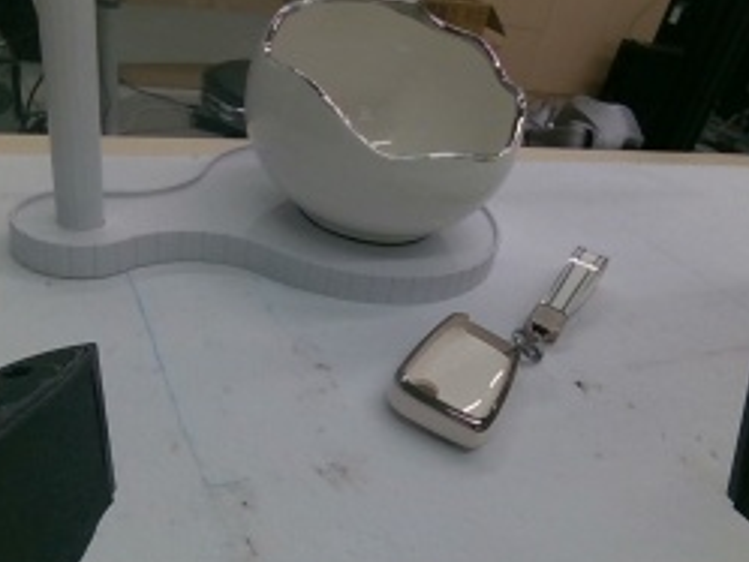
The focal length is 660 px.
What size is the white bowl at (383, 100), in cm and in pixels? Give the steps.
Real span ≈ 12.5 cm
Opposite edges: (266, 40), (492, 194)
Span in the image = √((492 − 266)² + (194 − 40)²) = 273 px
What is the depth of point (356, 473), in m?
0.22
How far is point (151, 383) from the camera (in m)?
0.24
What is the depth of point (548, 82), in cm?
328.0
